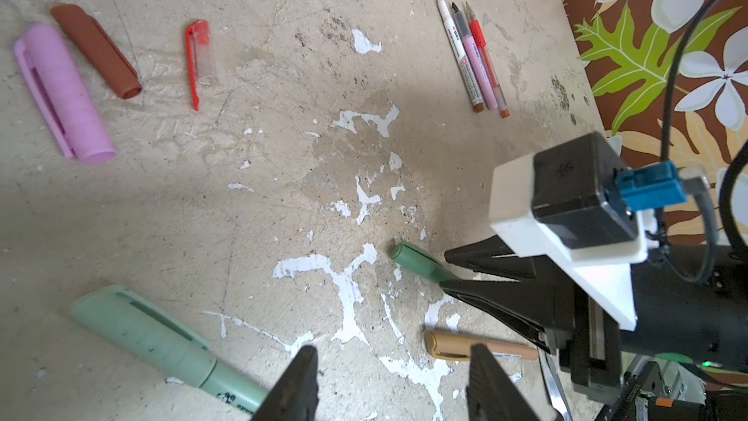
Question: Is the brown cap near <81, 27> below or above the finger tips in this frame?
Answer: above

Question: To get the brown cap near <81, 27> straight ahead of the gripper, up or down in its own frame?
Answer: up

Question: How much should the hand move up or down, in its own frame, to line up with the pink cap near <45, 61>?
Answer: 6.8cm up

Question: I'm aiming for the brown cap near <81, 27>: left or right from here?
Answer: left

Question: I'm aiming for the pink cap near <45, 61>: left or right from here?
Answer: left

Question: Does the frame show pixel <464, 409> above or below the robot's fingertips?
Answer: below

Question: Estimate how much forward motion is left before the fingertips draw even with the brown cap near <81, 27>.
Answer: ~9.9cm

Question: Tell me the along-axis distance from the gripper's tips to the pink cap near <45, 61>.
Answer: ~8.2cm

